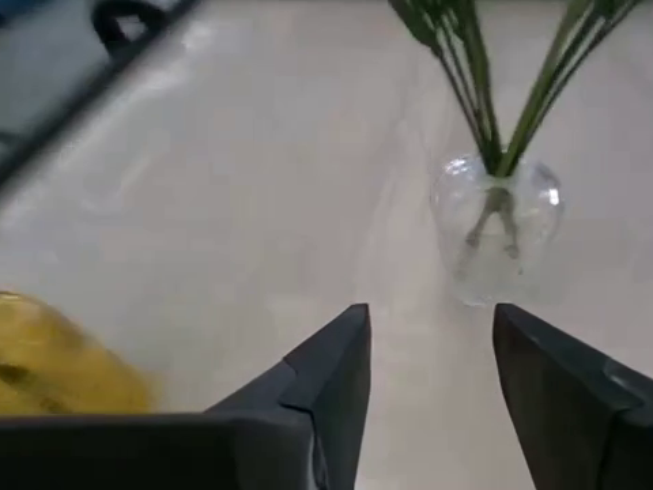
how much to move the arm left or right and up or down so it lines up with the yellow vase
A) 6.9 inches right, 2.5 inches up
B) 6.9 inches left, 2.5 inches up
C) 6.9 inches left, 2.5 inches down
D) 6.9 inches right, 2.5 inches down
C
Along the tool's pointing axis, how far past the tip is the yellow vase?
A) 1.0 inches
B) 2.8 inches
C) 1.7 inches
B
